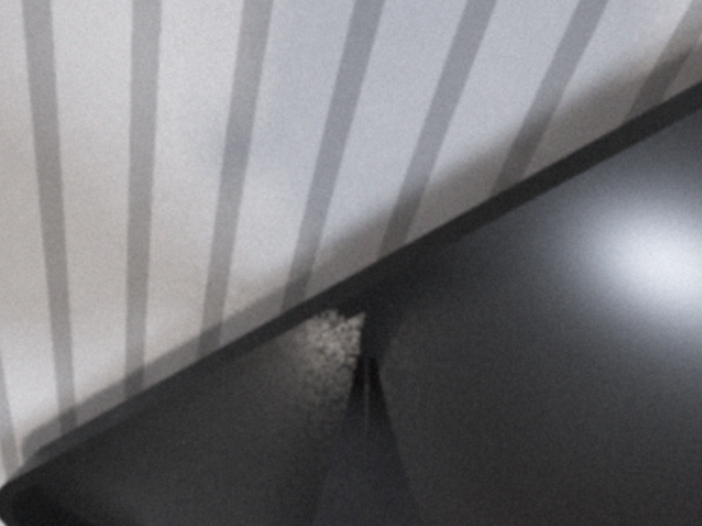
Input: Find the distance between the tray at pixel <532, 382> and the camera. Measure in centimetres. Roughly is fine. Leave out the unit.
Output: 9
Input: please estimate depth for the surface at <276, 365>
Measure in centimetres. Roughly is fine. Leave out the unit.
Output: 9
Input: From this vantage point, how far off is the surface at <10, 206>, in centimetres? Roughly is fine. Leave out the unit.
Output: 8
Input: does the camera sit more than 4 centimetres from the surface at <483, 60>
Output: Yes
